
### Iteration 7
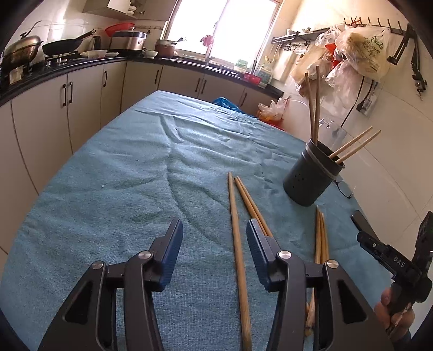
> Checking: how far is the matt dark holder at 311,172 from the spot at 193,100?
17.1 inches
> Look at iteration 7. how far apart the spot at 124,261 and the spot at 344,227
15.3 inches
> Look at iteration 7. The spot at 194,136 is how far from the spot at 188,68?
47.0 inches

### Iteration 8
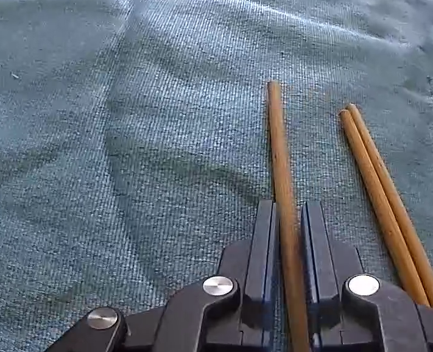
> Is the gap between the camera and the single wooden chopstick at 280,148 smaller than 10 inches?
yes
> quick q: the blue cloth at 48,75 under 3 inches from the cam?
no
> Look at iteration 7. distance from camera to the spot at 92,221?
5.0 inches
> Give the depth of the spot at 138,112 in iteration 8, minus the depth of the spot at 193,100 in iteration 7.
-14.3 inches

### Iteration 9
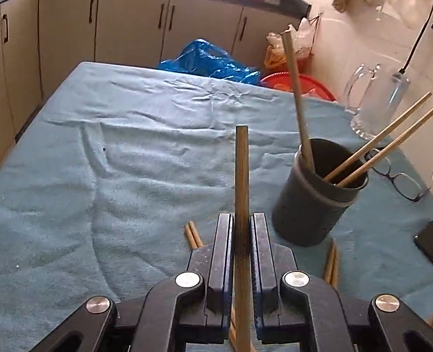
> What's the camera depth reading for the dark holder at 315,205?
10.9 inches
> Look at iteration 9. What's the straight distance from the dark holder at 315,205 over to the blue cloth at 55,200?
11.0 inches

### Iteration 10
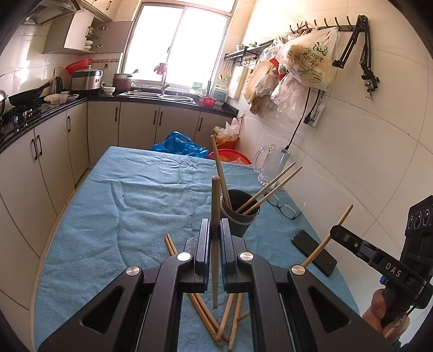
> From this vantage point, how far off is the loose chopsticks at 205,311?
8.1 inches
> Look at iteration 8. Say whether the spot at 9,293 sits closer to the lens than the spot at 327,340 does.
no

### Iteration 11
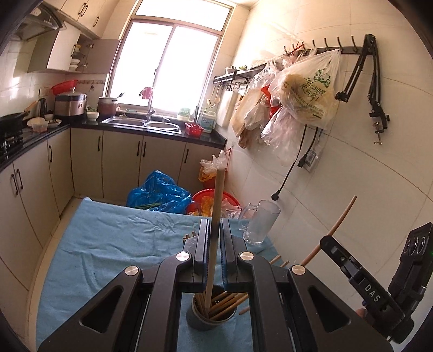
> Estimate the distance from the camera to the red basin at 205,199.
39.5 inches
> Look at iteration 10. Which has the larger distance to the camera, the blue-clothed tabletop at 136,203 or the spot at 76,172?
the spot at 76,172
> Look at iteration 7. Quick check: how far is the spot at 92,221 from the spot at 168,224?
3.1 inches
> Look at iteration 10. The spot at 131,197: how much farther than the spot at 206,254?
11.5 inches
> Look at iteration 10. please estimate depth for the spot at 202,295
9.3 inches
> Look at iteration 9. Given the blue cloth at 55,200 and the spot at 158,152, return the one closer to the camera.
the blue cloth at 55,200
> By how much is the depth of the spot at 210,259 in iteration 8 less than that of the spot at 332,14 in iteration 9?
36.2 inches
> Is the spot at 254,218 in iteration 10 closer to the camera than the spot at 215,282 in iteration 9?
no
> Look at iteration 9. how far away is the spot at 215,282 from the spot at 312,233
9.7 inches
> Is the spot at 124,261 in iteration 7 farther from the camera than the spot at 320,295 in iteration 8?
yes
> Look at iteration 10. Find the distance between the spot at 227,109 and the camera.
64.1 inches
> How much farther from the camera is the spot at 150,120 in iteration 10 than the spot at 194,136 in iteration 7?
40.0 inches
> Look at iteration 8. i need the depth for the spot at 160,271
4.7 inches
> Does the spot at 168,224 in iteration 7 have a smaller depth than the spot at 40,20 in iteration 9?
yes
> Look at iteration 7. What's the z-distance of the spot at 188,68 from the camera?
45.0 inches
